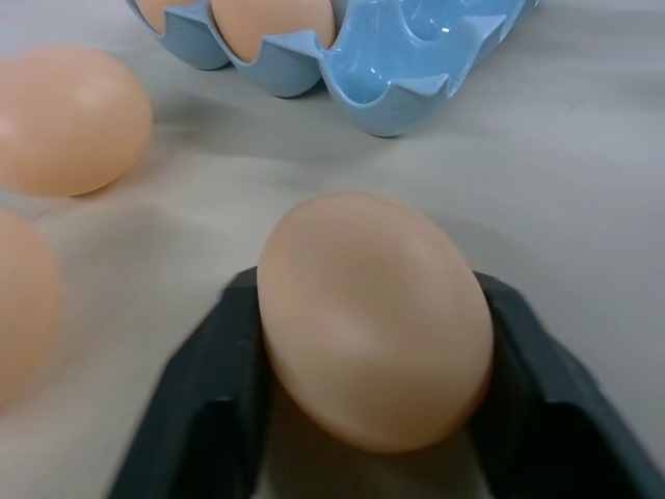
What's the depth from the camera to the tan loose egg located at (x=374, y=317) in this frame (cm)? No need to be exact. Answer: Roughly 7 centimeters.
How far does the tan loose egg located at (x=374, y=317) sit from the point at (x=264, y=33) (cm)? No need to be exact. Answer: Straight line: 12 centimeters.
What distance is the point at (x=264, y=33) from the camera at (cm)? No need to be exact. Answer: 14 centimeters.
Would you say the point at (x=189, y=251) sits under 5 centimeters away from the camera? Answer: No
